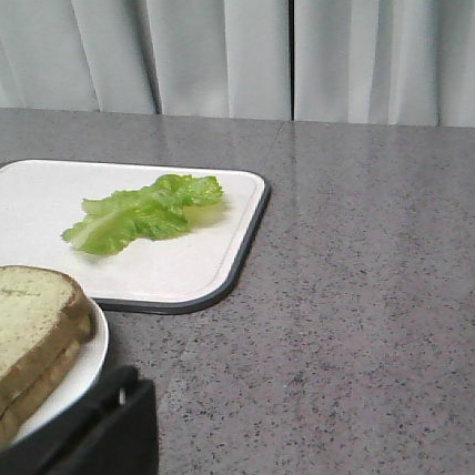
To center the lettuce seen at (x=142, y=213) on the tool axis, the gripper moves 0.157 metres to the left and 0.074 metres down.
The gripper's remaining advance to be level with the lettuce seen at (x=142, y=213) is 0.386 metres.
